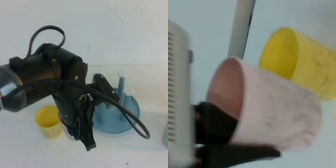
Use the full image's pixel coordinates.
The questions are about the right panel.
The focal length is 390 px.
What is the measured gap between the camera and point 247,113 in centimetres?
29.7

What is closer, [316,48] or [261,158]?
[261,158]

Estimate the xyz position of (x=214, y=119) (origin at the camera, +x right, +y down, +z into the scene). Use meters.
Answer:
(-0.029, 0.027, 0.300)

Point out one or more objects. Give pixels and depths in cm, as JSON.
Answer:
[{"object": "cup", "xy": [268, 109], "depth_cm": 31.0}]

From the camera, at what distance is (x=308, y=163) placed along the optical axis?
1.598 ft

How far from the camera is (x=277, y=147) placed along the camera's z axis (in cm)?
33.4

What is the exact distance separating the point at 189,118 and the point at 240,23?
0.545 meters

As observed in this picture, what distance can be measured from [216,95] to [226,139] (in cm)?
5.7

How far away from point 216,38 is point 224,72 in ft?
1.564

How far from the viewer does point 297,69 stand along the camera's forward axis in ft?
1.362

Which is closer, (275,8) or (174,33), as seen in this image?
(174,33)

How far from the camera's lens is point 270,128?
1.033 ft

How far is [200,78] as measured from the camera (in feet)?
2.741

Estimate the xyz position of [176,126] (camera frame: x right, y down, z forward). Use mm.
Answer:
(-46, 26, 239)

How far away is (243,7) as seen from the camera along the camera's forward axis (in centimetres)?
77.7

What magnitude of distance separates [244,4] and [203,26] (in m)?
0.138

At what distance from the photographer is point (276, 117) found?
0.317 m

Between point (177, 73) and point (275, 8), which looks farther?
point (275, 8)
